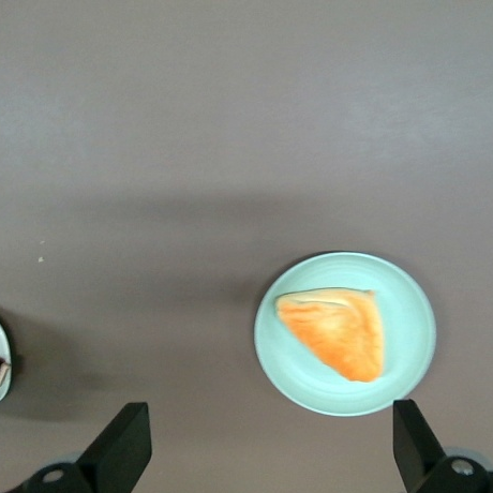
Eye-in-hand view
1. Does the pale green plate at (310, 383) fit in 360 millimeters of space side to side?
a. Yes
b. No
a.
